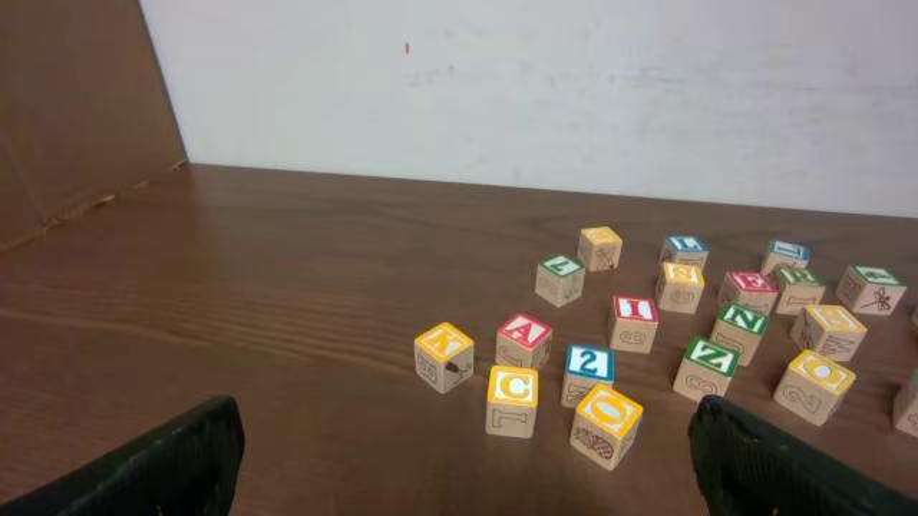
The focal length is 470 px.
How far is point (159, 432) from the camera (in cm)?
7.5
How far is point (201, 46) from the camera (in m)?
0.61
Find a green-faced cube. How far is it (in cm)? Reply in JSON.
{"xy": [560, 273], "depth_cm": 38.8}
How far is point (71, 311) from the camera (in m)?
0.39
